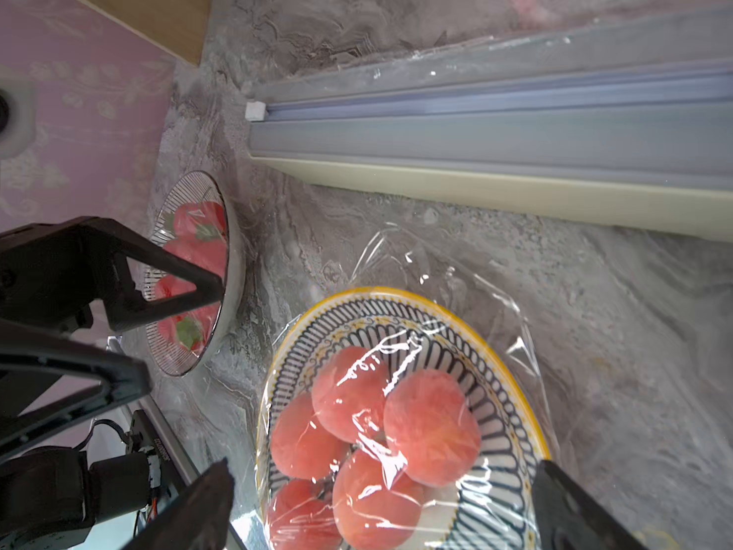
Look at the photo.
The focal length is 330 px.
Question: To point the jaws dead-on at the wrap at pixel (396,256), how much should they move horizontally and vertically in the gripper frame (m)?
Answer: 0.011 to the right and 0.004 up

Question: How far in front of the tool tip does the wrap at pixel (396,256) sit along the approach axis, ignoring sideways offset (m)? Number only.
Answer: 0.155

